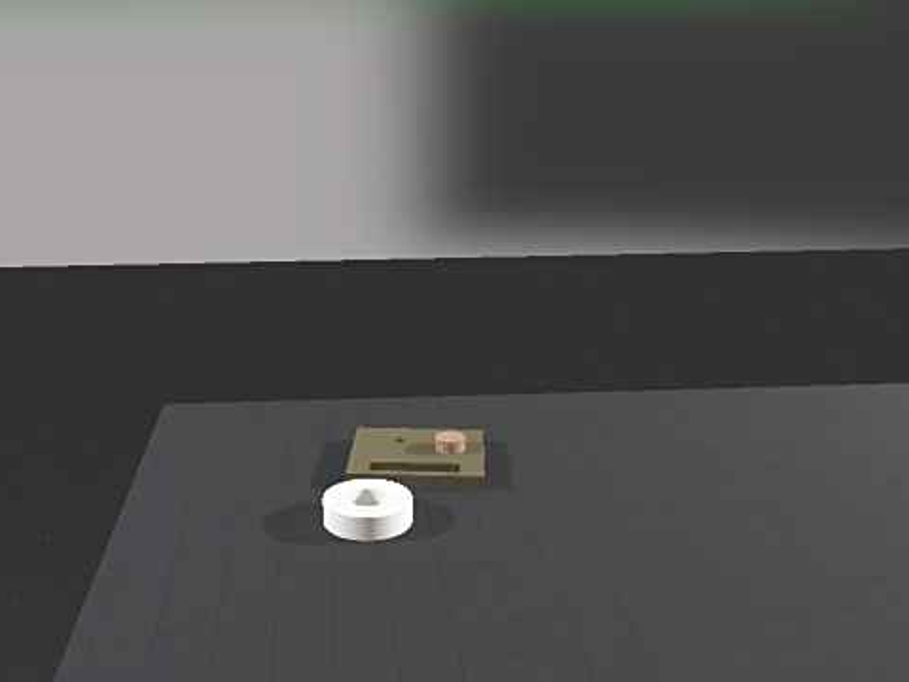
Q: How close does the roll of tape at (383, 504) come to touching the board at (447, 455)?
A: approximately 2.5 cm
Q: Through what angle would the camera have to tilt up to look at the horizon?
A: approximately 17 deg
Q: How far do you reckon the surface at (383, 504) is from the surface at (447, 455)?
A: approximately 12.1 cm
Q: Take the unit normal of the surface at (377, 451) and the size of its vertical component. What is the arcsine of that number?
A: approximately 90 deg
